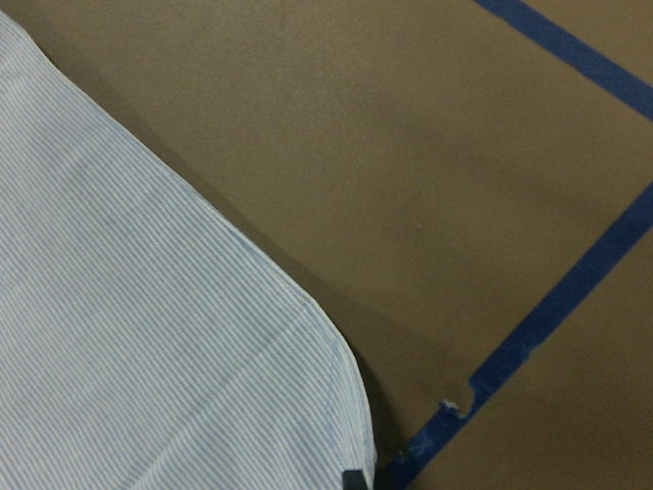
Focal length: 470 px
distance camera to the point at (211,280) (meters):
0.204
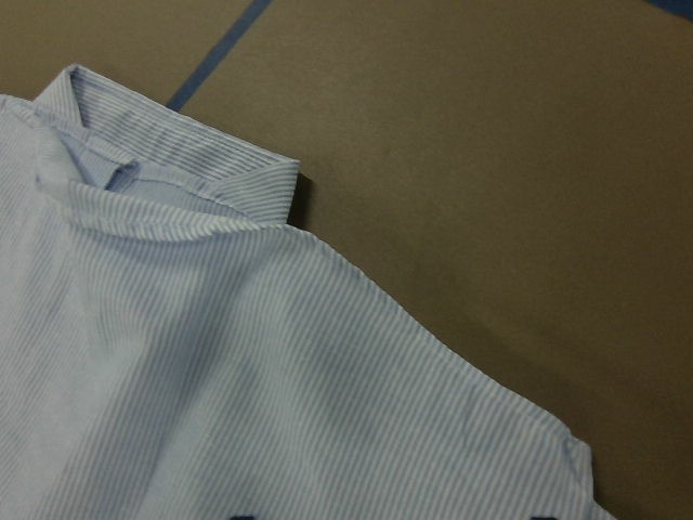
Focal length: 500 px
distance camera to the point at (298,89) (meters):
0.248
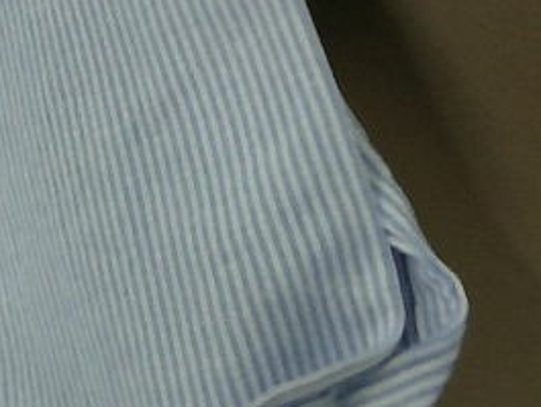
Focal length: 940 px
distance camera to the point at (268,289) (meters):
0.186
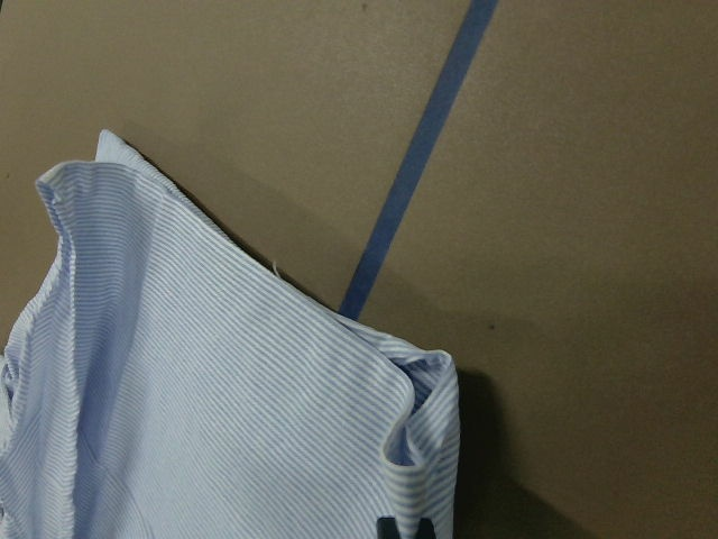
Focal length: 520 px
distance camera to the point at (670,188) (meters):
0.153
